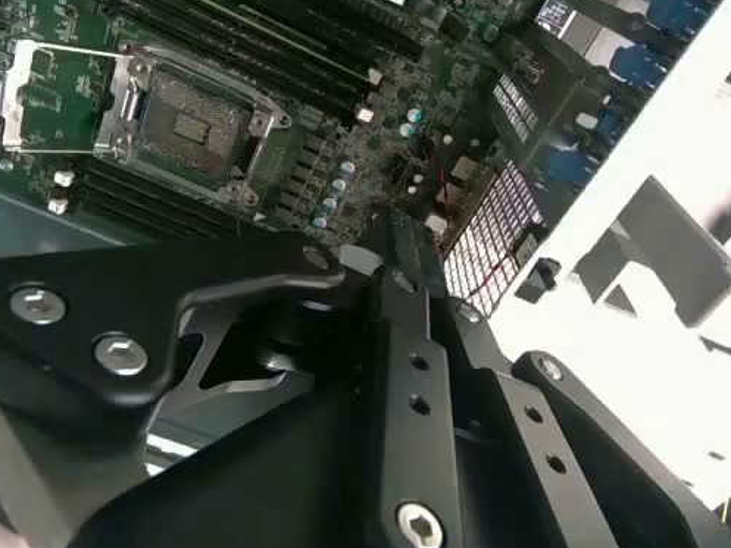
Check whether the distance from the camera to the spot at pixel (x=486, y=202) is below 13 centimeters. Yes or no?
No
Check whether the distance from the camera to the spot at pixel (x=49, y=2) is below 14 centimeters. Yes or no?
No
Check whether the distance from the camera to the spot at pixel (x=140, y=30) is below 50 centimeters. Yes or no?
Yes
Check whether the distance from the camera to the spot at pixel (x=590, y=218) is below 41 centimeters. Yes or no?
Yes
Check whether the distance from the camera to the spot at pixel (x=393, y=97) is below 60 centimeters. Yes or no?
Yes
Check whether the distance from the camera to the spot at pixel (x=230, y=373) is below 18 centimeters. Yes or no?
Yes
